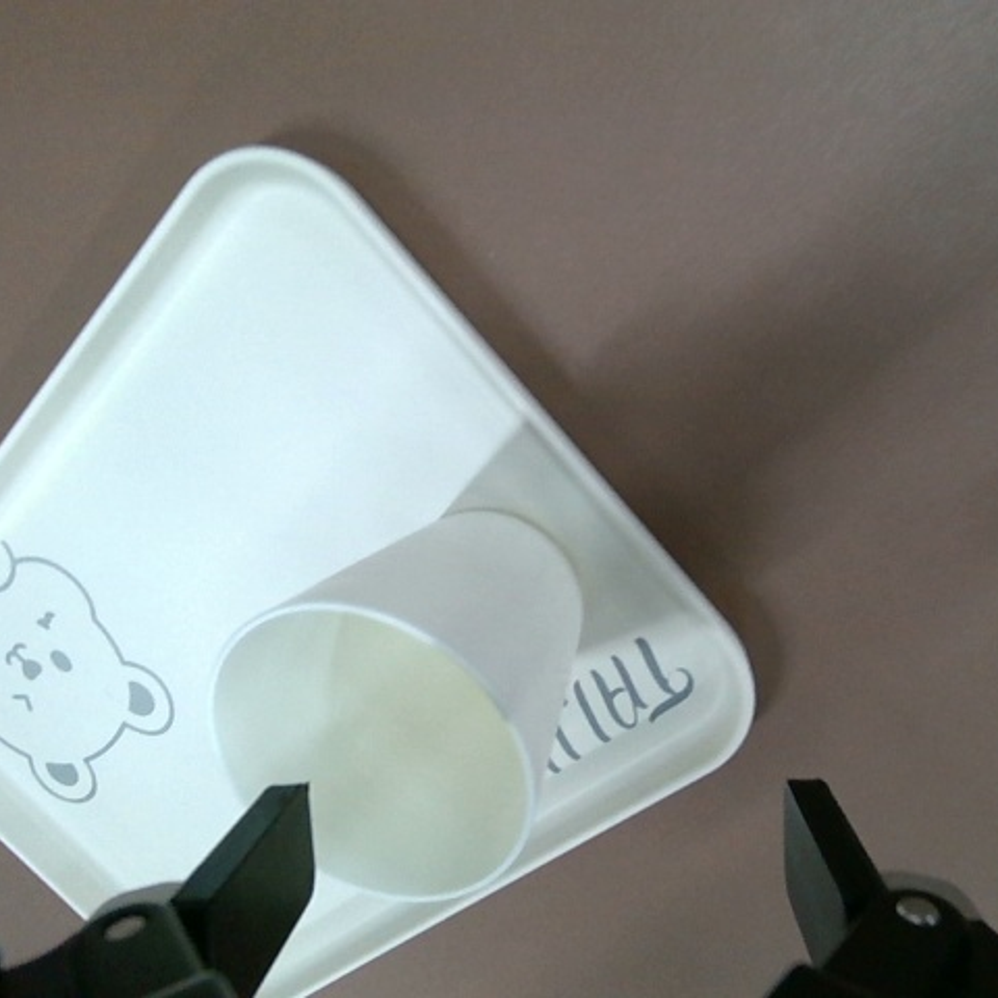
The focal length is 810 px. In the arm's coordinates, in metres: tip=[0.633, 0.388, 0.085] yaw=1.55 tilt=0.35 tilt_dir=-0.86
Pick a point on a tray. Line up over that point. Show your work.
Tray: pixel (244, 375)
Where the gripper would land: (548, 795)
Offset right in the picture ≈ -0.119 m
Offset up in the picture ≈ 0.067 m
Picture right, in the arm's axes = (cos(yaw), sin(yaw)) = (cos(1.55), sin(1.55)) = (0.021, 1.000)
Picture up, in the arm's axes = (-sin(yaw), cos(yaw)) = (-1.000, 0.021)
Move = offset right × picture right + offset up × picture up = -0.119 × (0.021, 1.000) + 0.067 × (-1.000, 0.021) = (-0.069, -0.118) m
New position = tip + move = (0.633, 0.388) + (-0.069, -0.118) = (0.564, 0.270) m
Length of the move = √((-0.069)² + (-0.118)²) = 0.137 m
Lined up to begin with (within 0.02 m)? 0.137 ≥ 0.02, so no
